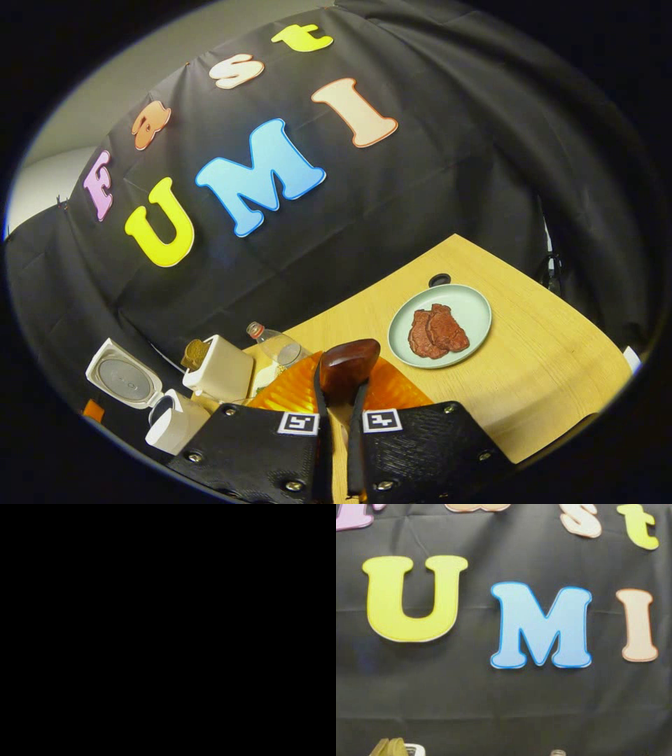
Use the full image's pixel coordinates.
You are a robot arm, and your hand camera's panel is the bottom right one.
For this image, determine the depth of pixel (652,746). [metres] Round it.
0.97 m.

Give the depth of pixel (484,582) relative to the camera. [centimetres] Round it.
93 cm.

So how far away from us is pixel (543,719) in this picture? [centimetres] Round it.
91 cm.

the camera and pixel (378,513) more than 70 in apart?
No.

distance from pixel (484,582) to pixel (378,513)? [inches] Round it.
21 in.

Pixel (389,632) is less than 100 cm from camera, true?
Yes.

